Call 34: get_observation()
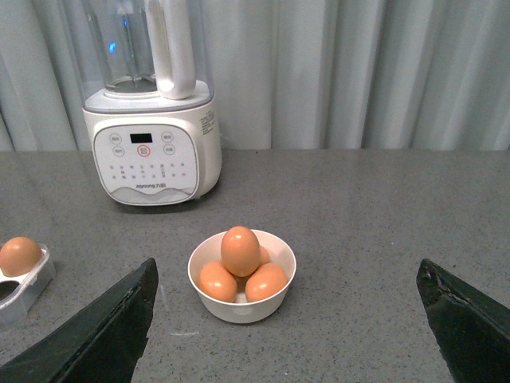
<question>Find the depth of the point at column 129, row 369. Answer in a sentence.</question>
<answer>I'd say 8.4 centimeters.</answer>
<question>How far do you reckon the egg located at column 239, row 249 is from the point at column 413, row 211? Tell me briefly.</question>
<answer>Straight line: 33.3 centimeters.</answer>
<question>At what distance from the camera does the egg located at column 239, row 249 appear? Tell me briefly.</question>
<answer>About 33.1 centimeters from the camera.</answer>
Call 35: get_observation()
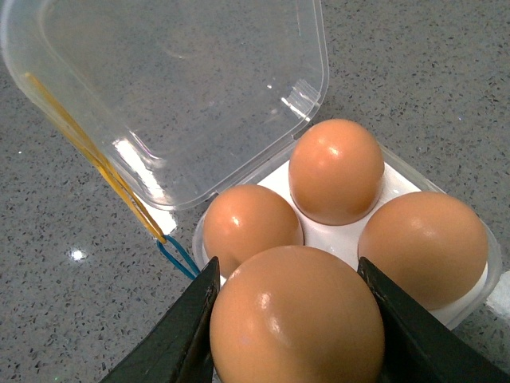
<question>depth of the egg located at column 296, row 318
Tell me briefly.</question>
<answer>Depth: 6.4 centimeters.</answer>
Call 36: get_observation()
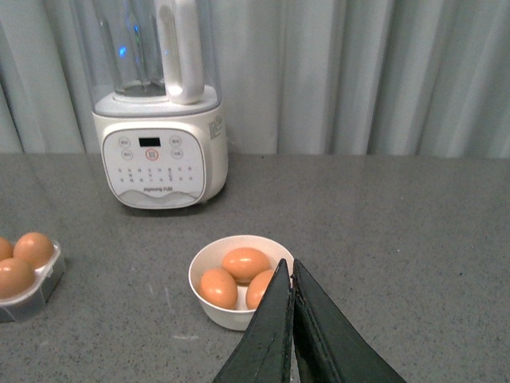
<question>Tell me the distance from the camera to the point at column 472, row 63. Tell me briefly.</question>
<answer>Approximately 65.8 centimeters.</answer>
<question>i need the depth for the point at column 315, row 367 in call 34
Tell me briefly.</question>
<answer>Close to 29.7 centimeters.</answer>
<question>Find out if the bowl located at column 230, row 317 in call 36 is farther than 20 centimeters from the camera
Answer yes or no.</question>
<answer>yes</answer>
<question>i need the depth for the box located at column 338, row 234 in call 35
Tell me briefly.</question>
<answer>Close to 14.0 centimeters.</answer>
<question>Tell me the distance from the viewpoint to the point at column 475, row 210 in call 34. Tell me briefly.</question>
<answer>About 51.9 centimeters from the camera.</answer>
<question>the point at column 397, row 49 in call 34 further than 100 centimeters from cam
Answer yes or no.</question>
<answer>no</answer>
